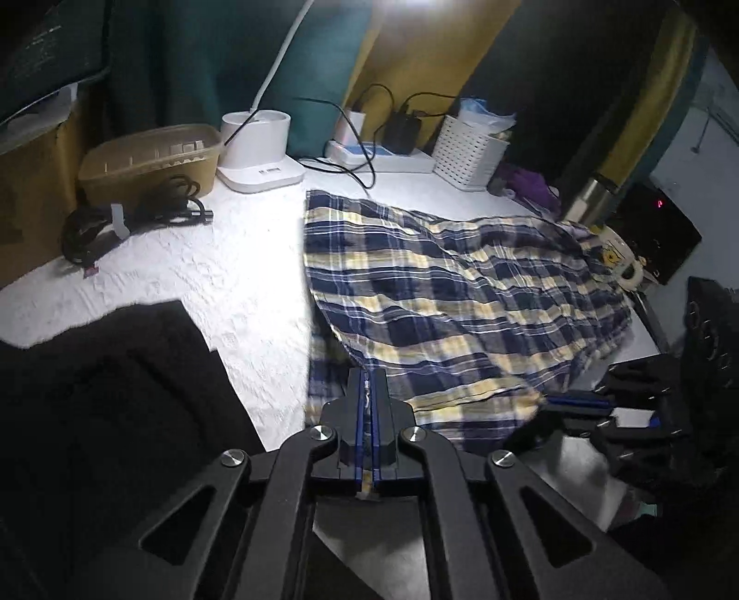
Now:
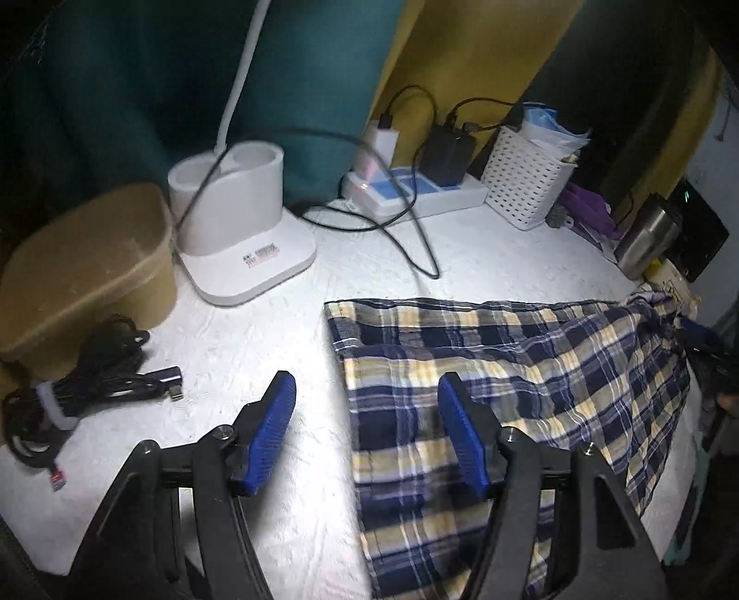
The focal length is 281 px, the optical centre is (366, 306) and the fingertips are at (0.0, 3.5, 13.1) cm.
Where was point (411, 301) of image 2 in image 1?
[358, 198]
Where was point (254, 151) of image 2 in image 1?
[273, 114]
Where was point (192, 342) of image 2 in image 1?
[220, 205]
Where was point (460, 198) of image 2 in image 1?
[411, 163]
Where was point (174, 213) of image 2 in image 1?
[224, 136]
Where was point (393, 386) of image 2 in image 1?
[330, 221]
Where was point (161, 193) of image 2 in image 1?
[214, 127]
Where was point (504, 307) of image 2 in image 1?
[429, 217]
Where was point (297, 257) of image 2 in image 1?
[292, 174]
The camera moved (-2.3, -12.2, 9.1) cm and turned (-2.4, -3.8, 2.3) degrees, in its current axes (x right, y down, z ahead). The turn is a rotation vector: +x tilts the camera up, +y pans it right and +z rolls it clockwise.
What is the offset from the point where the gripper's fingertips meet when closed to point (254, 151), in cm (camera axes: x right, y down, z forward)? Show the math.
Same point in image 1: (273, 114)
Lens distortion: too large to triangulate
Depth ≈ 17.3 cm
Right of the camera ≈ -8.3 cm
Down from the camera ≈ -11.5 cm
Offset = (right, down, depth) − fingertips = (-8.3, -11.5, 17.3) − (0.0, 3.5, 13.1) = (-8.3, -15.0, 4.2) cm
Between the fingers? no
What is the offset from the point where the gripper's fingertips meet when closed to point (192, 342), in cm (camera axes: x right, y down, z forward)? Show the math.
Same point in image 1: (220, 205)
Lens distortion: too large to triangulate
Depth ≈ 14.1 cm
Right of the camera ≈ -10.2 cm
Down from the camera ≈ 2.1 cm
Offset = (right, down, depth) − fingertips = (-10.2, 2.1, 14.1) − (0.0, 3.5, 13.1) = (-10.2, -1.4, 1.0) cm
Between the fingers? no
